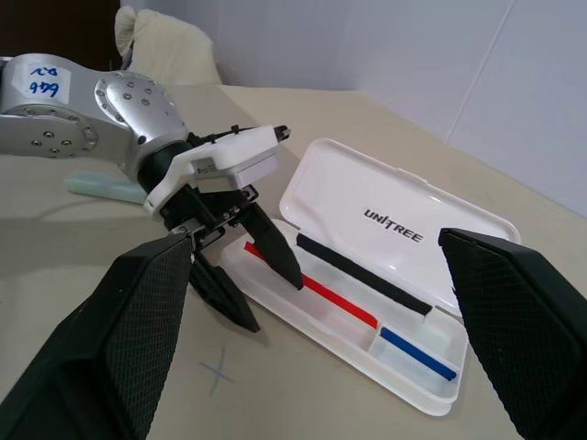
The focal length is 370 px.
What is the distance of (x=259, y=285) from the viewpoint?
11.27 inches

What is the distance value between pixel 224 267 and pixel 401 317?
153 mm

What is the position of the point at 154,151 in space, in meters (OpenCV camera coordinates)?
(-0.096, -0.047, 0.249)

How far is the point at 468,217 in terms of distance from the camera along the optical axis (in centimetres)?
31.0

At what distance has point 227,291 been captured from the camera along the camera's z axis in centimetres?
24.9

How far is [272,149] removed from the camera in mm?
218

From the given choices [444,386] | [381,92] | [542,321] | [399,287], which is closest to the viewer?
[542,321]

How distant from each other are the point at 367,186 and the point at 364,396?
0.175m

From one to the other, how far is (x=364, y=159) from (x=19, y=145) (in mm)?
259

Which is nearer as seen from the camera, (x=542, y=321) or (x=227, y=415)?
(x=542, y=321)

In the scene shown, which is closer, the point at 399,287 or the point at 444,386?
the point at 444,386

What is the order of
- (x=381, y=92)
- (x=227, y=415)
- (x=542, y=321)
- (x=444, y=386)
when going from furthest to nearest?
(x=381, y=92)
(x=444, y=386)
(x=227, y=415)
(x=542, y=321)

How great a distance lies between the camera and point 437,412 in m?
0.240

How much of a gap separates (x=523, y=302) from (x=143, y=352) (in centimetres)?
7.2

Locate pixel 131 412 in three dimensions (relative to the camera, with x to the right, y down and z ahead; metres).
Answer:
(-0.029, 0.034, 0.063)

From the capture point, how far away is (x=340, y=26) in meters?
0.789

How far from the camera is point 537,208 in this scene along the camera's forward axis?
57.4 cm

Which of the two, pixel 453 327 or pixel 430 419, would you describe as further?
pixel 453 327

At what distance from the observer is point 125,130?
0.238 m

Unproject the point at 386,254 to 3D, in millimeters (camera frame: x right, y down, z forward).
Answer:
(83, 31, 328)

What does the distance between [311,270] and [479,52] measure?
56.3 cm

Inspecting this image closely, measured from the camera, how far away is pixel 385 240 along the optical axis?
32.9 centimetres

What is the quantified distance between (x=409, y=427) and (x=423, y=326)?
0.298ft
